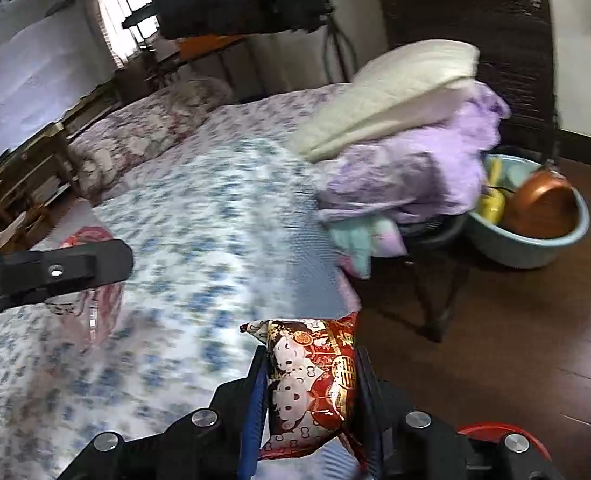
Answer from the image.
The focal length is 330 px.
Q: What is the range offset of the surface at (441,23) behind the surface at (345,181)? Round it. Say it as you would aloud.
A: Thirty-five centimetres.
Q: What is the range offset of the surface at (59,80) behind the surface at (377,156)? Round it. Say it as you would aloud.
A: Two hundred centimetres.
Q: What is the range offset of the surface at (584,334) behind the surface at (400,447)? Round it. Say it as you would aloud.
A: Forty-six centimetres.
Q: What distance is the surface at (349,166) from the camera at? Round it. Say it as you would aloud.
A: Fifty-one centimetres.
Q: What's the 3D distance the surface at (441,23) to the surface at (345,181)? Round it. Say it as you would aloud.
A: Eighty-three centimetres.
